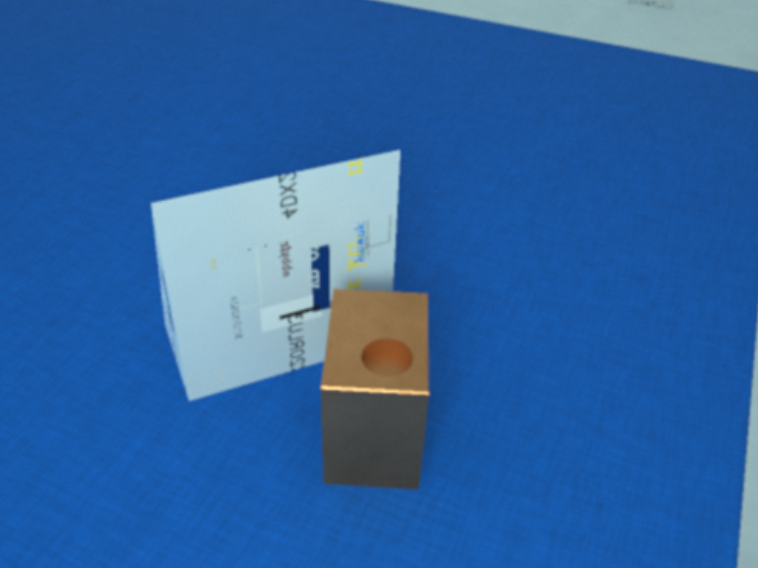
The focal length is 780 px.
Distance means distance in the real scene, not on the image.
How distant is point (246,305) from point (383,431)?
About 10 cm
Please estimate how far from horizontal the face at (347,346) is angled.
About 0 deg
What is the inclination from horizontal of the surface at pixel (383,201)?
About 90 deg
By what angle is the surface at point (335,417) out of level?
About 90 deg
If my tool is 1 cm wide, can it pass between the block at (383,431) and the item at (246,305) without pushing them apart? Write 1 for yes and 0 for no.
1
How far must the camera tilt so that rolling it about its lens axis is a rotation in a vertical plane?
About 42 deg
